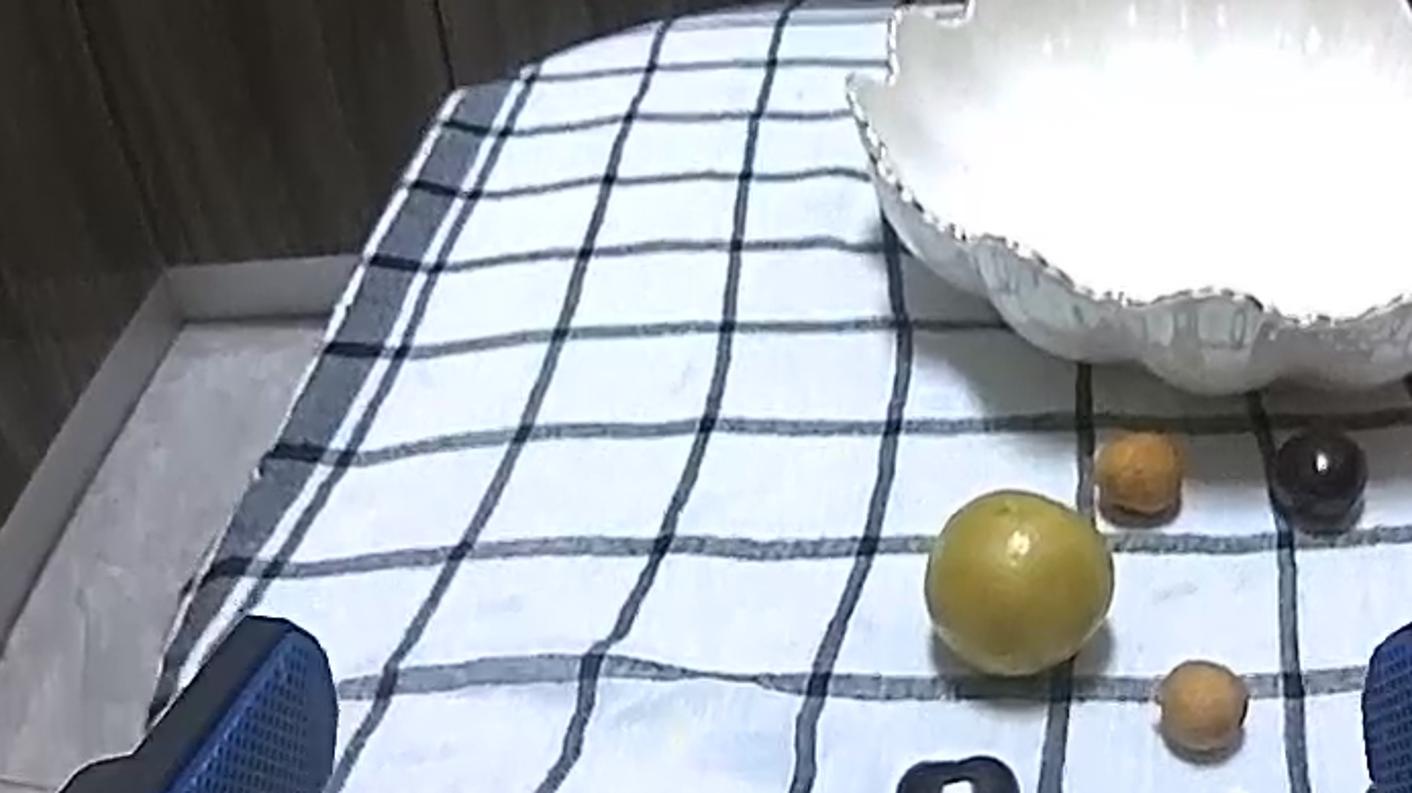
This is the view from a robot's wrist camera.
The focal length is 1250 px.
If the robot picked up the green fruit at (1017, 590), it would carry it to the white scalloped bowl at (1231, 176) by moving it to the right in the frame.
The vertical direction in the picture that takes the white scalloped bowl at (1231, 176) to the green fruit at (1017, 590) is down.
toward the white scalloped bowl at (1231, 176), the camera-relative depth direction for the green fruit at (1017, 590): farther
